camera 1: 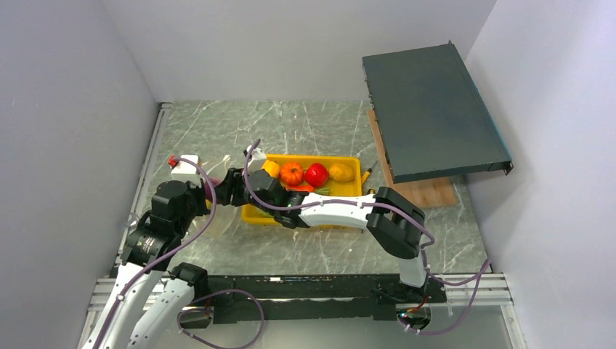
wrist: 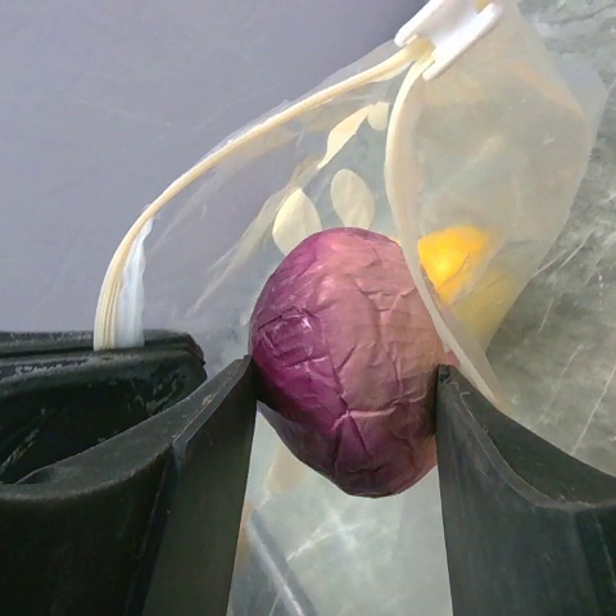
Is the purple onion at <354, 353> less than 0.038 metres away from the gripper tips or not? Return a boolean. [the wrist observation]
true
